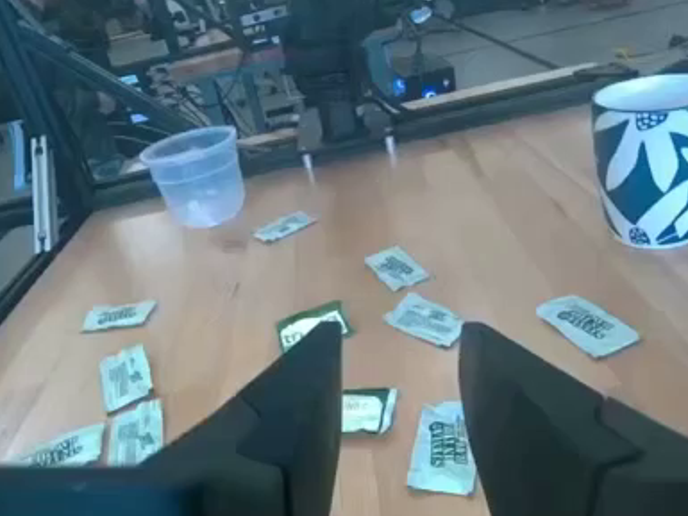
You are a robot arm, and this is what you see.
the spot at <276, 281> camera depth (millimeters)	495
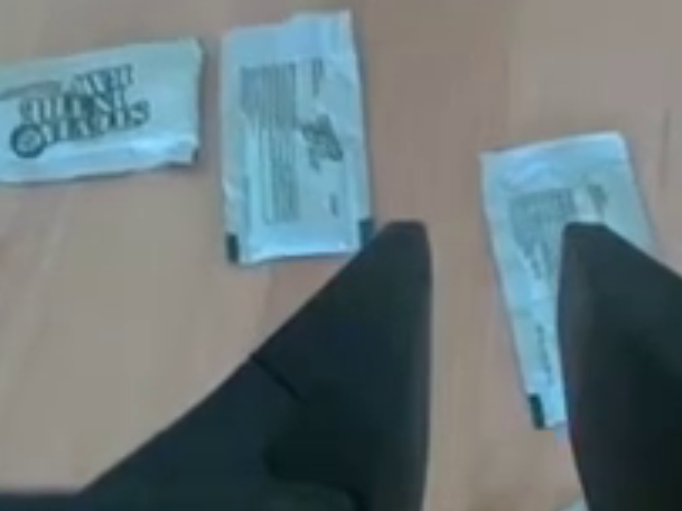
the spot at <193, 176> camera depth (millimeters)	251
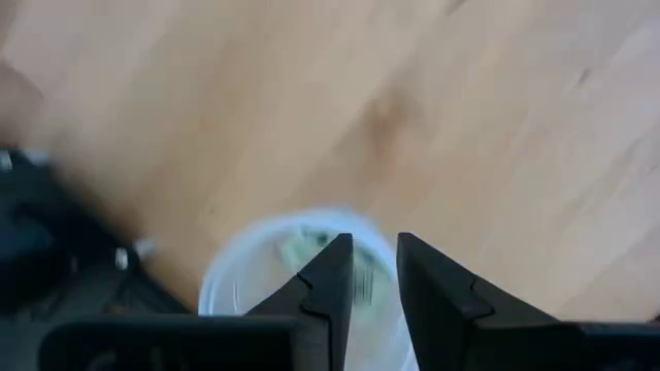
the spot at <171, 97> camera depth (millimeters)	233
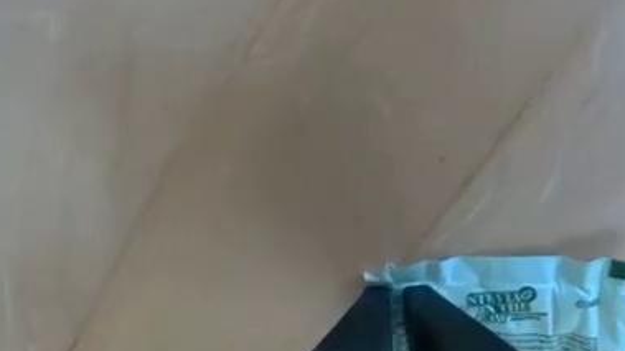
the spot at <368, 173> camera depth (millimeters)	84
